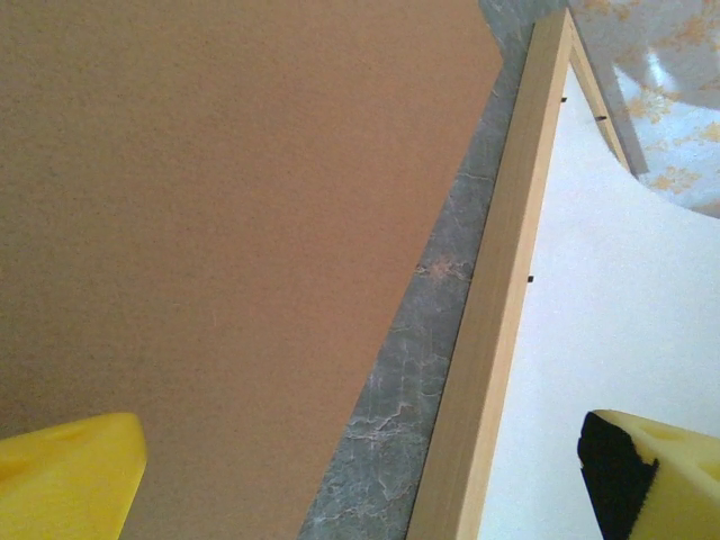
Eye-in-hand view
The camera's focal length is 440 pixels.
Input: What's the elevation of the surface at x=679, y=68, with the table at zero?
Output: It's 0.058 m up.
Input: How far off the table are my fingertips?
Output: The drop is 0.069 m.
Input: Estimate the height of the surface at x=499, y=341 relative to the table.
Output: It's 0.020 m up.
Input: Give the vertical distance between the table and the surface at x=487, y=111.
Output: It's 0.000 m up.
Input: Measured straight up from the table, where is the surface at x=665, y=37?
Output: Its height is 0.055 m.
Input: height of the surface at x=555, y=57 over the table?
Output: It's 0.021 m up.
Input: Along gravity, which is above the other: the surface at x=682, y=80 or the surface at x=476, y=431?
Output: The surface at x=682, y=80 is higher.
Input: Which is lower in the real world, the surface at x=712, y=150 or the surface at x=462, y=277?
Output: The surface at x=462, y=277 is lower.
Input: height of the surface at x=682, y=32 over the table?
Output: Its height is 0.067 m.
